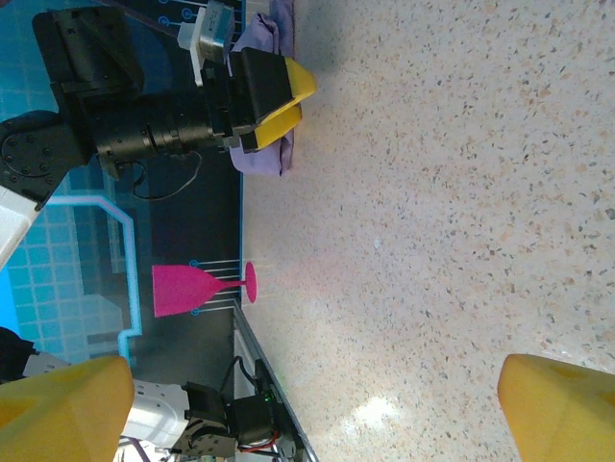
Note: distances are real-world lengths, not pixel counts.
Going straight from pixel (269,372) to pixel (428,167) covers 0.471 m.
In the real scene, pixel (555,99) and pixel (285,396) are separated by 0.490 m, point to point.
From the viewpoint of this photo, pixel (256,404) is 0.544 m away.
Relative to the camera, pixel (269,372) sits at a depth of 0.602 m.
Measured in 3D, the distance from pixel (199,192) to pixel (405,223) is 0.565 m.
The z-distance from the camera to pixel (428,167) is 0.235 m.
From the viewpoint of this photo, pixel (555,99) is 0.159 m away.
